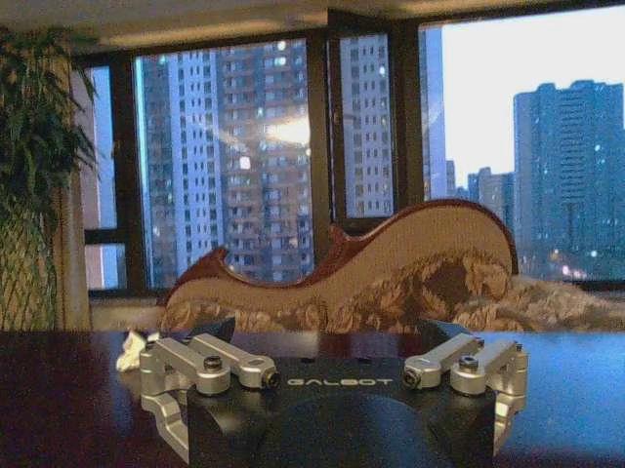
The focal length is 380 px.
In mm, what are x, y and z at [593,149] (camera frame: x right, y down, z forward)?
(1685, -513, 2277)

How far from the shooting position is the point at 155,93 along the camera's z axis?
2.609 meters

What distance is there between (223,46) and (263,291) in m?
1.730

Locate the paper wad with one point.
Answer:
(132,349)

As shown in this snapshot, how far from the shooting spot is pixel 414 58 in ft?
7.745

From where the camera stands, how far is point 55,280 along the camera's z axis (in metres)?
1.914

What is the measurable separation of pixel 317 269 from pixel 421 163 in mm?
1091

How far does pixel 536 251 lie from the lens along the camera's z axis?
2.341m

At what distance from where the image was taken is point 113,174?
265.4 centimetres

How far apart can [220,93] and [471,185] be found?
173.7 centimetres

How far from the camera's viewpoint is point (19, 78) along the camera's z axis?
73.09 inches

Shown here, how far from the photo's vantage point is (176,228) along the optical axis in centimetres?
264.5

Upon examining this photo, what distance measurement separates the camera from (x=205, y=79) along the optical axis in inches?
101.05

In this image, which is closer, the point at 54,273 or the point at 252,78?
the point at 54,273

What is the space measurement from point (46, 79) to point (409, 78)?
1.997 m

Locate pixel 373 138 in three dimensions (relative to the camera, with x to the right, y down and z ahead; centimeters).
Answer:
(39.3, -60.4, 239.2)
